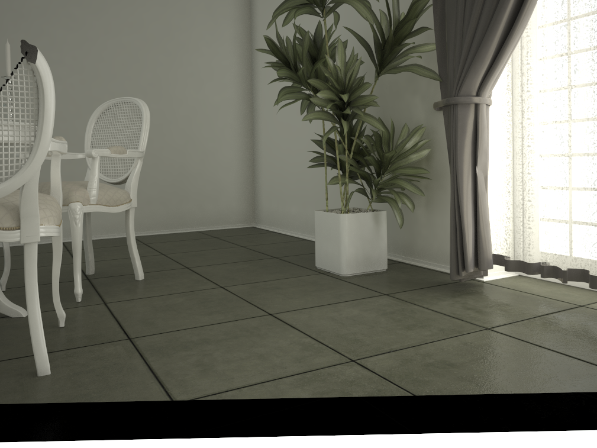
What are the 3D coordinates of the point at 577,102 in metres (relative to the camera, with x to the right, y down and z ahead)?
(1.21, -0.52, 2.22)

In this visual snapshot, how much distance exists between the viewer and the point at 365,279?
2.91 metres

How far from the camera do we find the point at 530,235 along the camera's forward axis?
2471 millimetres

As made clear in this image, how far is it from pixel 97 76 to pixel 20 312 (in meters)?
2.90

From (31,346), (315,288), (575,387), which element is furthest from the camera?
(315,288)

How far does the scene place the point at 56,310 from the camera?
2.12 metres

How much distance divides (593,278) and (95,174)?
2307 mm

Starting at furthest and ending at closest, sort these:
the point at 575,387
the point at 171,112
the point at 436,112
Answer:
the point at 171,112 → the point at 436,112 → the point at 575,387

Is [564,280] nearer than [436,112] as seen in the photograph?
Yes

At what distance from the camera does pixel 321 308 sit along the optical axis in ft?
7.70

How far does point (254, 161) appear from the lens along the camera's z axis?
17.6 feet

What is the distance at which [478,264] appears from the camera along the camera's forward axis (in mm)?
2523

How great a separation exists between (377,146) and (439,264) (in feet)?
2.61

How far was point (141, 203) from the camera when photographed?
487 centimetres

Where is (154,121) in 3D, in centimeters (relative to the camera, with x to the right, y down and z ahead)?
(-136, -96, 485)

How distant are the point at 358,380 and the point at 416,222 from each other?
183 centimetres

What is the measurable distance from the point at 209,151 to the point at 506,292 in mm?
3365

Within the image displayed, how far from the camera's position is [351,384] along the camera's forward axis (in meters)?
1.56

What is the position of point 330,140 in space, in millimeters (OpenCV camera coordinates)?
(209, -544, 3378)

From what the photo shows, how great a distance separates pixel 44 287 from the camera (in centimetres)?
286

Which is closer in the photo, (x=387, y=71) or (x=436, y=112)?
(x=387, y=71)

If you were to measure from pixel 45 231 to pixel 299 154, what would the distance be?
302cm

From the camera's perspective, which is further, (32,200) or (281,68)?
(281,68)
